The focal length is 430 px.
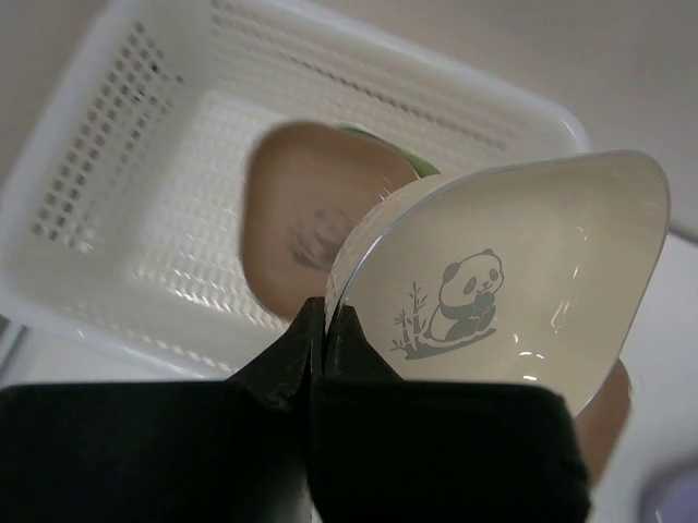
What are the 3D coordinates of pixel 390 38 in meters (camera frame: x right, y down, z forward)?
(0.030, -0.161, 0.301)

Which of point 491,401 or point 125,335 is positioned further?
point 125,335

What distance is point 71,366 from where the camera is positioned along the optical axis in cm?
34.1

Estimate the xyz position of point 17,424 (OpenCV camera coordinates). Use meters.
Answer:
(-0.025, 0.012, 0.032)

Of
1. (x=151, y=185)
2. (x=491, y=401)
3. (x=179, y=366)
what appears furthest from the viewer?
(x=151, y=185)

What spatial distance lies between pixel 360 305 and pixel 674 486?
0.400 m

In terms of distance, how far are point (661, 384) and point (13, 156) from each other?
1.891 feet

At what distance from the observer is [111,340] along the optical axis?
25.6 cm

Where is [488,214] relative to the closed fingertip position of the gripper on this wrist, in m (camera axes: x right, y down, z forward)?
(0.062, -0.037, 0.022)

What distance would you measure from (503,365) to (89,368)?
1.038ft

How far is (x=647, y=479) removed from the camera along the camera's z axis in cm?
37.7

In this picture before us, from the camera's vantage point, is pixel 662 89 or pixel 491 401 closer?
pixel 491 401

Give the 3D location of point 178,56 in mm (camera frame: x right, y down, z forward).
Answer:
(-136, -167, 338)

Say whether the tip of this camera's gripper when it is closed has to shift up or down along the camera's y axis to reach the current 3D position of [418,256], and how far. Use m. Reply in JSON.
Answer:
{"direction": "up", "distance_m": 0.020}

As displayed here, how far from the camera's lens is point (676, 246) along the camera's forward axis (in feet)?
1.377

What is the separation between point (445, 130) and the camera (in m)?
0.351

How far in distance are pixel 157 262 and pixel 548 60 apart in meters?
0.336

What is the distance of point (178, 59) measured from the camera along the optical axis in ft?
1.118

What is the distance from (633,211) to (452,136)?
0.202 metres

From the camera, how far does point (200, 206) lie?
370 mm

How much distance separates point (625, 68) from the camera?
0.272 meters

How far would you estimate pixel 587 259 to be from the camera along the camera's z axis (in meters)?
0.191

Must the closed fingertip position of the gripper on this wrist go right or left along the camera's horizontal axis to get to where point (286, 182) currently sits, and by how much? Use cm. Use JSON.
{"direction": "left", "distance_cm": 3.9}

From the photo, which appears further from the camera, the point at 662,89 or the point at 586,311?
the point at 662,89

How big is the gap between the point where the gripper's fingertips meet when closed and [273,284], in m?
0.158

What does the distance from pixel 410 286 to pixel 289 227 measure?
0.166m

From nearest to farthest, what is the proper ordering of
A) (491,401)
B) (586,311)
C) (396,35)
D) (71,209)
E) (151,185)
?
(491,401), (586,311), (71,209), (396,35), (151,185)
